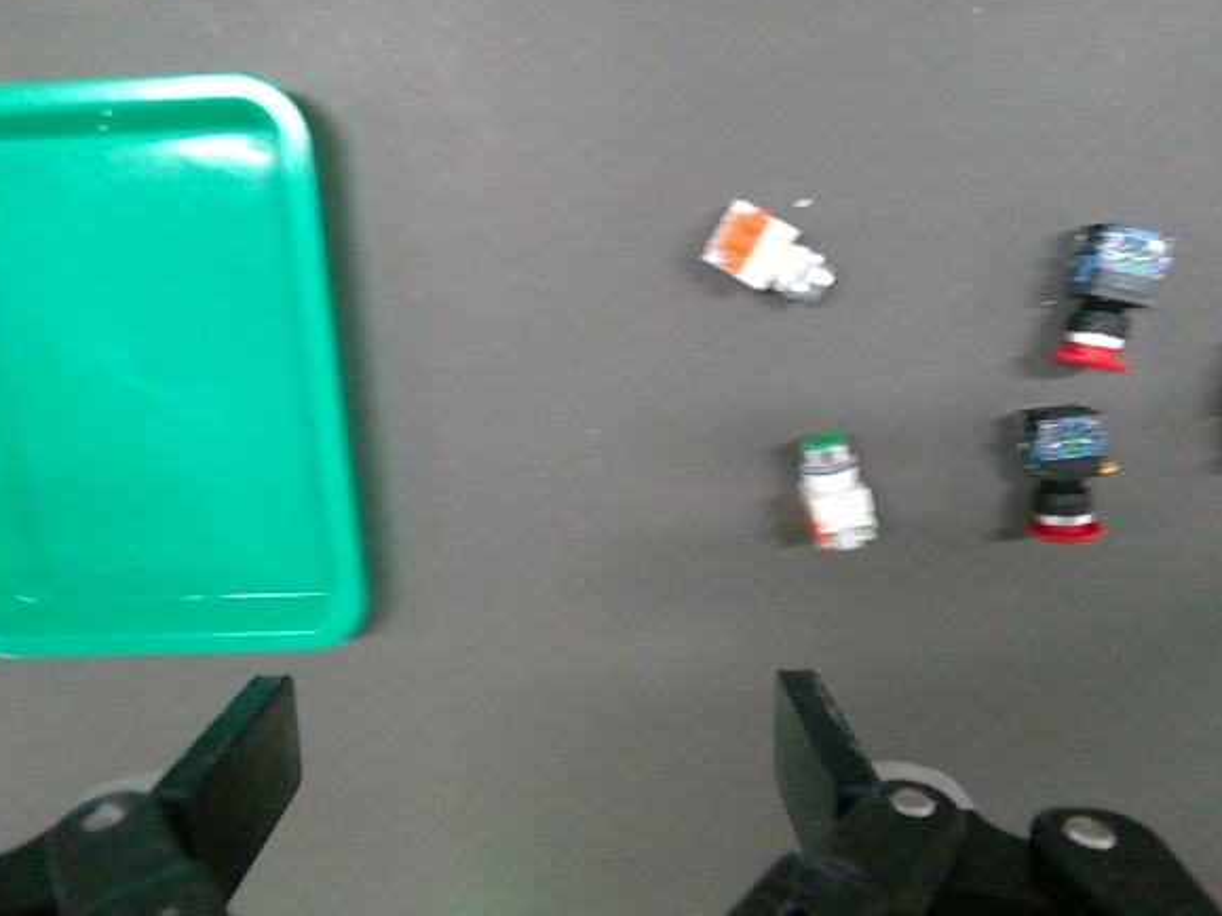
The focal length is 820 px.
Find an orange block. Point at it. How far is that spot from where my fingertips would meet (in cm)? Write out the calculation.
Where the fingertips would meet: at (539, 727), depth ≈ 16.4 cm
Orange block: at (765, 254), depth ≈ 43.5 cm
Forward = object depth − fingertip depth = 43.5 − 16.4 = 27.1 cm
Right of the fingertips ≈ 10.3 cm
Down from the fingertips ≈ -15.0 cm
Distance = √(forward² + right² + down²) = √(27.1² + 10.3² + (-15.0)²) = 32.6 cm
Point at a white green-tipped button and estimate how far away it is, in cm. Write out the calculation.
Position in the image: (834, 494)
Edge pixels: (821, 435), (850, 550)
Size in pixels = √((850 − 821)² + (550 − 435)²) = 119 px
Physical size ≈ 6.7 cm
Depth = focal length × physical size ÷ size in pixels = 820 × 6.7 ÷ 119 = 46.2 cm
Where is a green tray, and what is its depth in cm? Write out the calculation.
Position in the image: (121, 366)
Edge pixels: (116, 81), (145, 652)
Size in pixels = √((145 − 116)² + (652 − 81)²) = 572 px
Physical size ≈ 33.4 cm
Depth = focal length × physical size ÷ size in pixels = 820 × 33.4 ÷ 572 = 47.9 cm
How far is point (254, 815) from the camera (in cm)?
13.2
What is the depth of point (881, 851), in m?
0.095
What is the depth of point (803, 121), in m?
0.445
